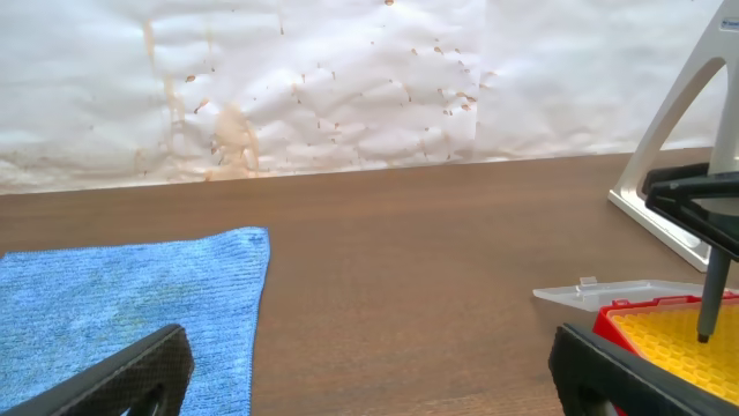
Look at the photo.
measured fingertip distance to the cloth at <88, 298>: 37.7 centimetres
